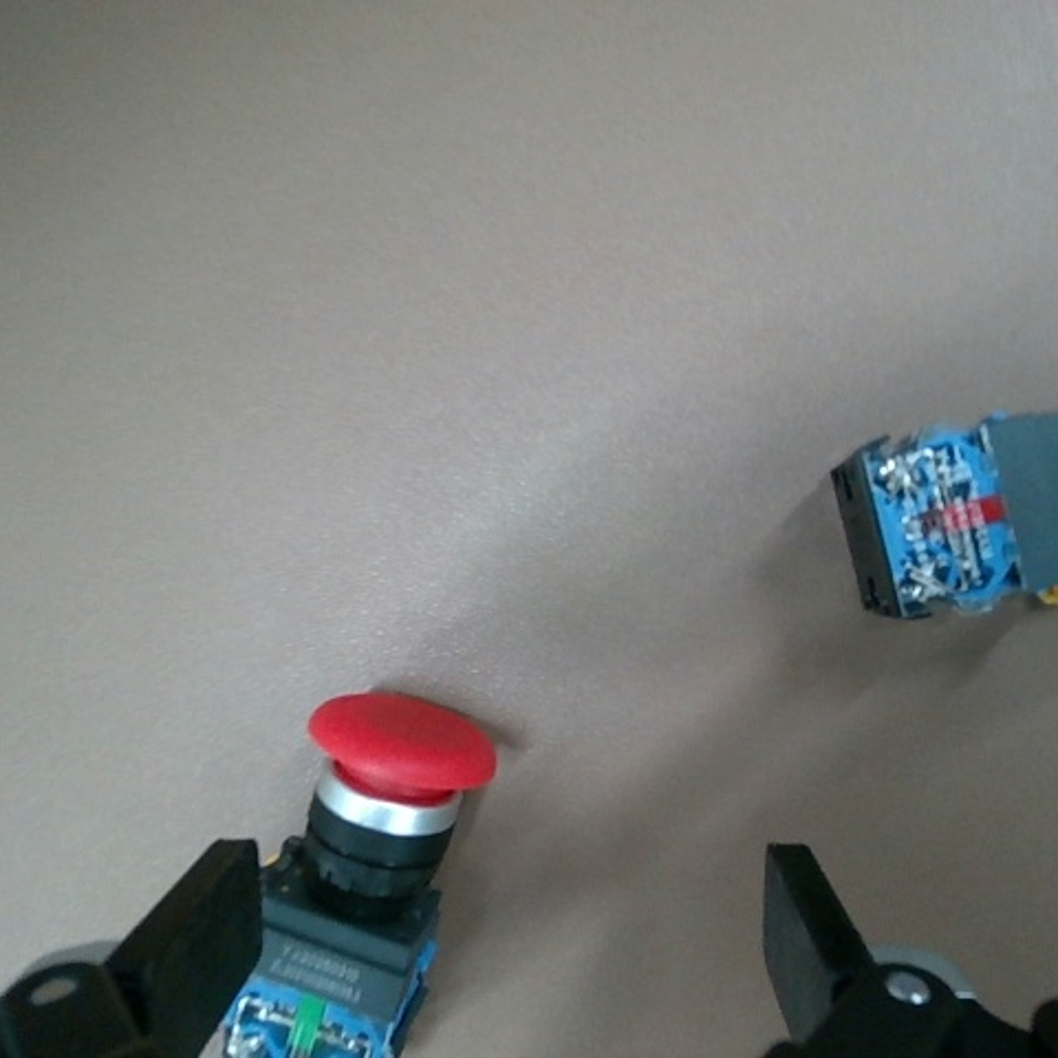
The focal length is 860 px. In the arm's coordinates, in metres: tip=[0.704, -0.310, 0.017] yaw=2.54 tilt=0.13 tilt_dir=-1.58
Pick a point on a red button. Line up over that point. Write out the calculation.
Red button: at (397, 748)
Spot straight below the gripper: (532, 815)
Offset right in the picture: about -0.023 m
Offset up in the picture: about 0.021 m
Picture right, in the arm's axes = (cos(yaw), sin(yaw)) = (cos(2.54), sin(2.54)) = (-0.824, 0.566)
Picture up, in the arm's axes = (-sin(yaw), cos(yaw)) = (-0.566, -0.824)
Move = offset right * picture right + offset up * picture up = -0.023 * (-0.824, 0.566) + 0.021 * (-0.566, -0.824) = (0.007, -0.030) m
Goal = tip + move = (0.704, -0.310) + (0.007, -0.030) = (0.711, -0.340) m
Distance to move = sqrt(0.007^2 + (-0.030)^2) = 0.031 m
Lined up to begin with (within 0.02 m)? 0.031 >= 0.02, so no
